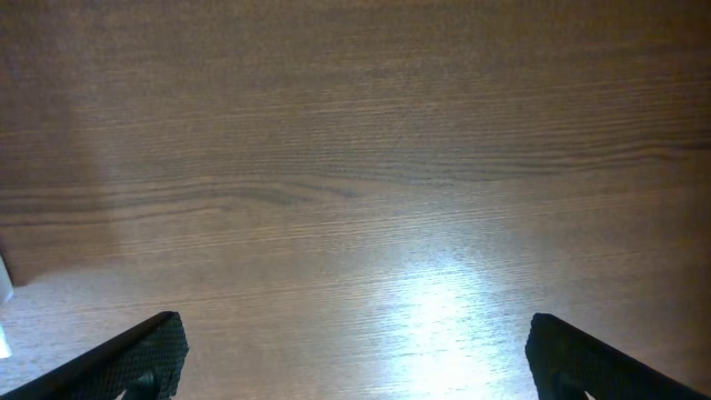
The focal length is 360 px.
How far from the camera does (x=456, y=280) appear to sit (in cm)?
31.2

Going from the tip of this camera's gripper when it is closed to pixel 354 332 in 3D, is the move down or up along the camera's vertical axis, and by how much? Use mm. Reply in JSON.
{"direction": "down", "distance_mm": 83}

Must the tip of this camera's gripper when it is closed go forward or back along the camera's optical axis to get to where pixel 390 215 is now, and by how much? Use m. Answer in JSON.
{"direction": "forward", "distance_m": 0.196}

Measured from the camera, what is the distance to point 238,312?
0.981 ft

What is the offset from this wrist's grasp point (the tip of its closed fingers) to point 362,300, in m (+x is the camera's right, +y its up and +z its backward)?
(0.009, -0.052, -0.213)

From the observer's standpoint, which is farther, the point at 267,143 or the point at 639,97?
the point at 639,97

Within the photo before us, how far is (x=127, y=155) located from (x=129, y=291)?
110 mm

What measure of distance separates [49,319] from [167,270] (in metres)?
0.102

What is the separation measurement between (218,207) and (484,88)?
0.729ft

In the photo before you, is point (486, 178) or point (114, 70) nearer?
point (114, 70)

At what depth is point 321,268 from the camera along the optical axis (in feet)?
0.972

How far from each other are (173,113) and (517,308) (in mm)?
327

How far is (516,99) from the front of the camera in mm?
277

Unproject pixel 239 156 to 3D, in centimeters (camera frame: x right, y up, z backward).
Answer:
(-8.4, 3.1, -26.7)

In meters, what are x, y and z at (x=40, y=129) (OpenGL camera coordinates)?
(-0.217, 0.048, -0.249)

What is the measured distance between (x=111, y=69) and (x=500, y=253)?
0.329 metres

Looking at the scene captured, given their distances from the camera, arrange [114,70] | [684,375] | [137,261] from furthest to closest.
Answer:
[684,375]
[137,261]
[114,70]

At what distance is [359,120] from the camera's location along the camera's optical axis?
0.884 ft

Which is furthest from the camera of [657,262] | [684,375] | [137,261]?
[684,375]

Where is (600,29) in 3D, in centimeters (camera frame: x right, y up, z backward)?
(18.8, 12.8, -27.1)

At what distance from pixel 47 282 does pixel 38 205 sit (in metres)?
0.063

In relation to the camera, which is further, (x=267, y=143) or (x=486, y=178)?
(x=486, y=178)

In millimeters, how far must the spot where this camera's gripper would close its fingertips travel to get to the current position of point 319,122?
196

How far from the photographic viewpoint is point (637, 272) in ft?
1.080

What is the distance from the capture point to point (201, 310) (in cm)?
29.5

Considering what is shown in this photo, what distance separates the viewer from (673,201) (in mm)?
314

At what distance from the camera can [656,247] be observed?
32.4 cm
